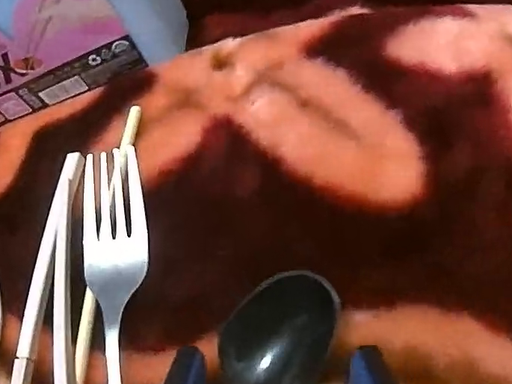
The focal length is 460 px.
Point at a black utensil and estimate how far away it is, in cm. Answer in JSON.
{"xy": [273, 342], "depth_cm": 11.8}
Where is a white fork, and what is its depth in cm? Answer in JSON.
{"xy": [116, 251], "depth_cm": 15.5}
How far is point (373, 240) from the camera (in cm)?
13.5
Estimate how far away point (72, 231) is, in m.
0.17
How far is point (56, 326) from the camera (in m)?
0.14
